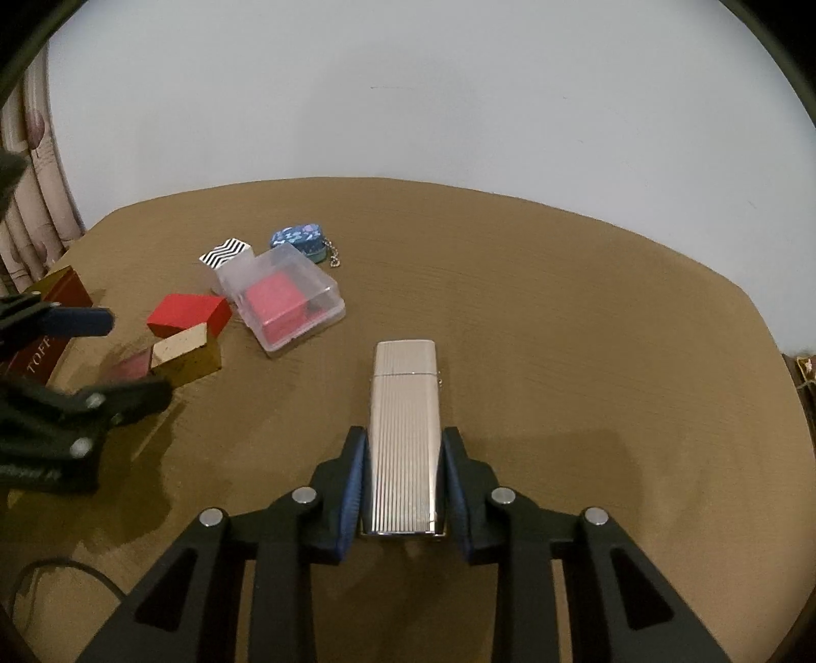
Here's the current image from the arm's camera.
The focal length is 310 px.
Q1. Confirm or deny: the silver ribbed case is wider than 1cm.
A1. yes

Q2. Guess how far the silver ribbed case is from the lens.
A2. approx. 11.3cm

